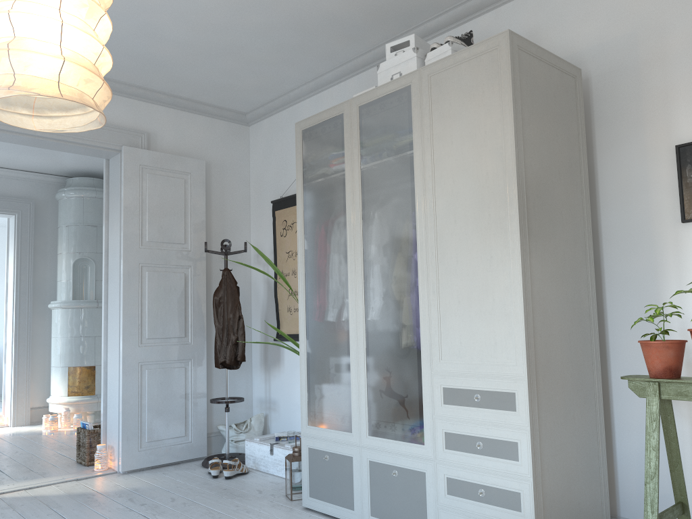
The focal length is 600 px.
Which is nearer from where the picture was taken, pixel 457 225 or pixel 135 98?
pixel 457 225

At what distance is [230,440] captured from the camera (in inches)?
184

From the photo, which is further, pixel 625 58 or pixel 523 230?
pixel 625 58

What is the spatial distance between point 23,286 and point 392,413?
4437 millimetres

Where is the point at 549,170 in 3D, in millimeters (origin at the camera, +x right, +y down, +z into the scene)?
(869, -427, 2563)

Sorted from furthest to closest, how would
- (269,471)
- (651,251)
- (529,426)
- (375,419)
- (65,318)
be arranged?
(65,318) → (375,419) → (269,471) → (651,251) → (529,426)

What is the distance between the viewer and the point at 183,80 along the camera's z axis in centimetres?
441

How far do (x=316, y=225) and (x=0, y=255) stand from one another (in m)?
6.75

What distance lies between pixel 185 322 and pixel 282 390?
0.92 m

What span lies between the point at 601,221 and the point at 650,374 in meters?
0.92

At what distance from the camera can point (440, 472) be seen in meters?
2.60

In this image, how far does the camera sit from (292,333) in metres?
4.61

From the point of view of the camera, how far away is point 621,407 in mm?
2766

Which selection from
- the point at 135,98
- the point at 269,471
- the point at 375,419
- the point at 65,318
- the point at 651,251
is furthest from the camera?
the point at 65,318

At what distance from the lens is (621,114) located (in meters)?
2.82

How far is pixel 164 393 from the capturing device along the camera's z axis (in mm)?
4424

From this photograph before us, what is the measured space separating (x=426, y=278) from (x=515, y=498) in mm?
972

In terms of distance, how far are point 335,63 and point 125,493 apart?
10.3 ft

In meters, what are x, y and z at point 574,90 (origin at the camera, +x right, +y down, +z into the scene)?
(1.06, -0.84, 2.78)

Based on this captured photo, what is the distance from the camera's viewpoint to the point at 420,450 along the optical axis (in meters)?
2.69

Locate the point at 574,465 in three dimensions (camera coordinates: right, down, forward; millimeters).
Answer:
(953, 812, 2497)

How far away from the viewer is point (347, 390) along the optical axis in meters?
5.39

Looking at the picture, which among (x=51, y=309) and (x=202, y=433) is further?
(x=51, y=309)
